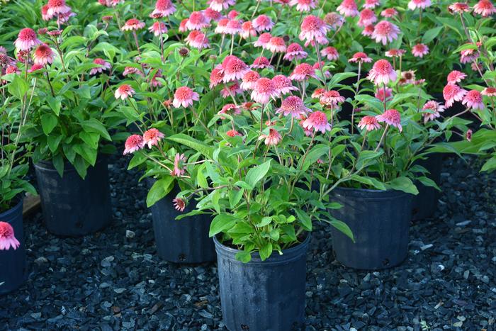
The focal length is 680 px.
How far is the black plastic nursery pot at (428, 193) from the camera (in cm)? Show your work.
Edges: (434, 153), (422, 219)
Actual size ≈ 34.3 cm
Size in pixels = √((434 - 422)² + (219 - 153)²) = 67 px
Depth = focal length × actual size / size in pixels = 680 × 34.3 / 67 = 348.1 cm
